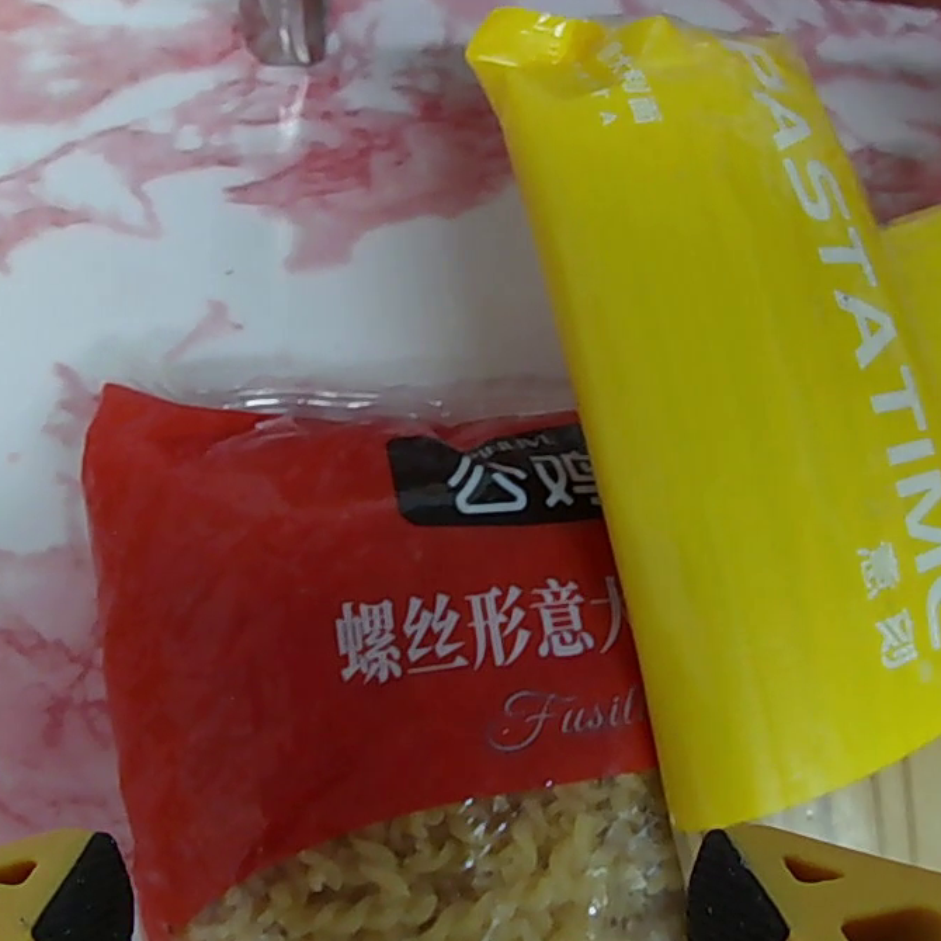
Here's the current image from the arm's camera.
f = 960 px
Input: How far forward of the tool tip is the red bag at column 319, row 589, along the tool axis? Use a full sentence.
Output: The approach-axis offset between the TCP and the red bag at column 319, row 589 is 6.6 cm.
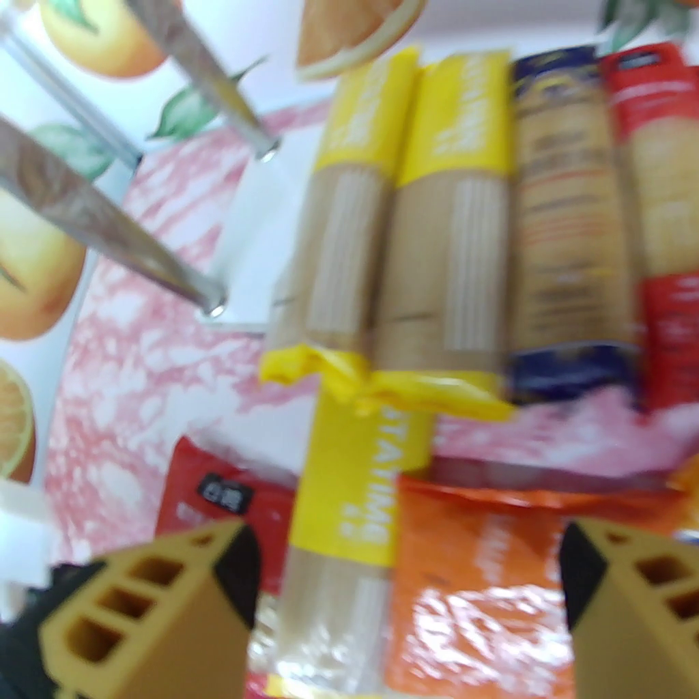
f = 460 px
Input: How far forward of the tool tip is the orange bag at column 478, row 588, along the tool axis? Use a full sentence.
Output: The approach-axis offset between the TCP and the orange bag at column 478, row 588 is 7.5 cm.
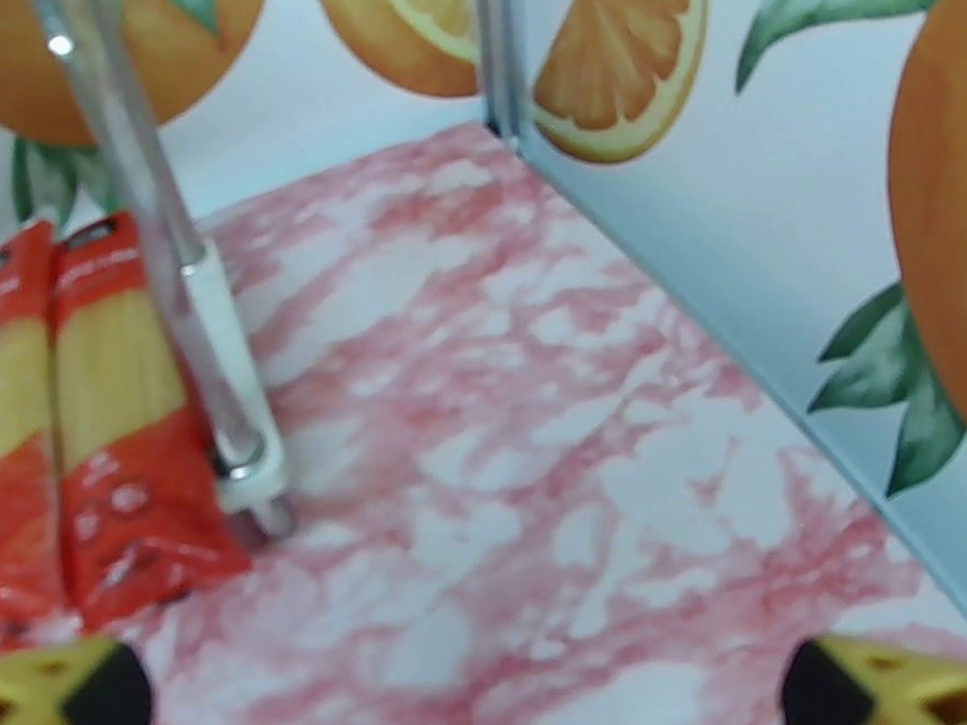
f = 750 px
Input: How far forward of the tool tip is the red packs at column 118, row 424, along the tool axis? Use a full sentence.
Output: The approach-axis offset between the TCP and the red packs at column 118, row 424 is 18.7 cm.
